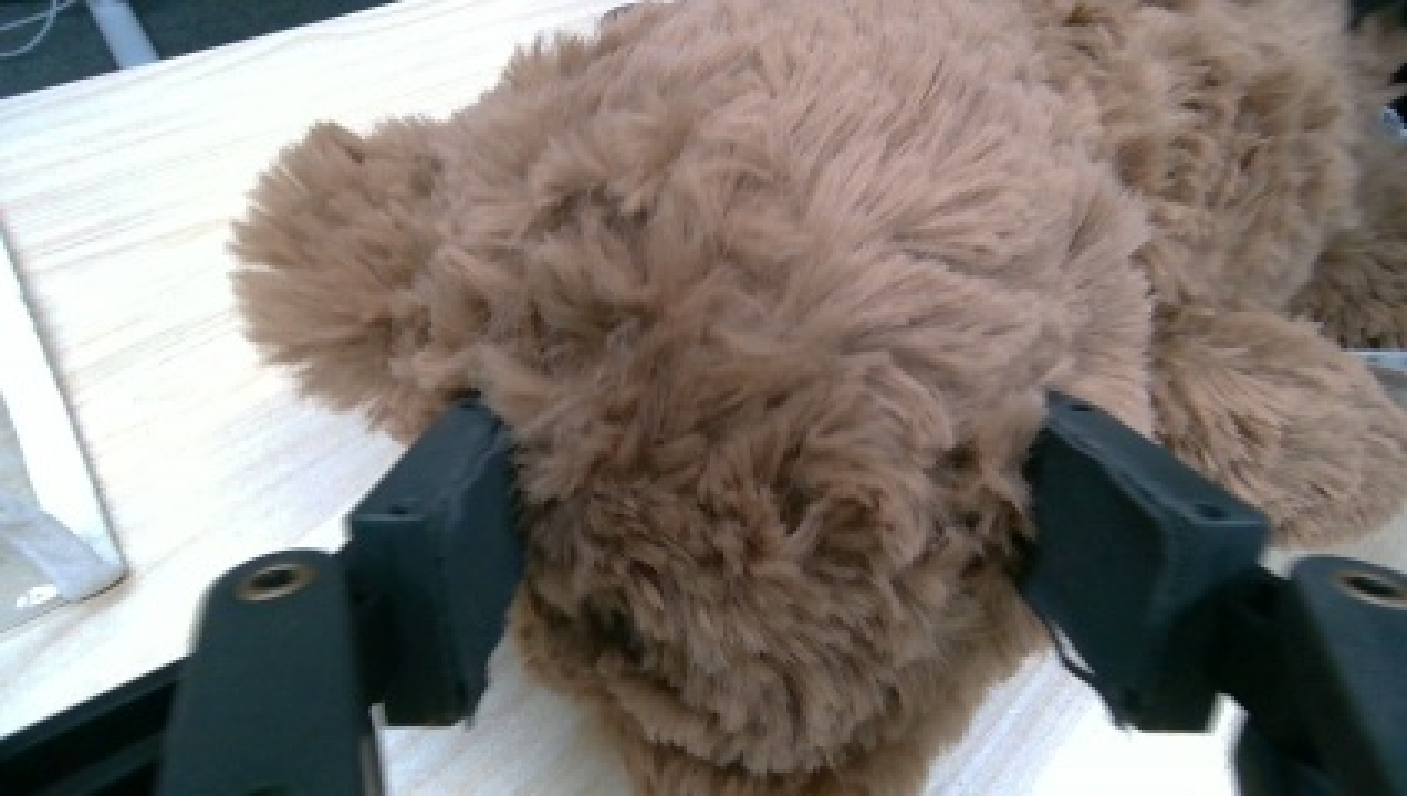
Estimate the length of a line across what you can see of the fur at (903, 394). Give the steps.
Real span ≈ 19.2 cm
Endpoints: (335, 405), (1374, 385)
Span in pixels = sqrt((1374 - 335)^2 + (405 - 385)^2) = 1039 px
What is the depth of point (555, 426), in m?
0.088
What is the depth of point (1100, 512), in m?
0.079
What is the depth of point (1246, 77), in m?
0.132
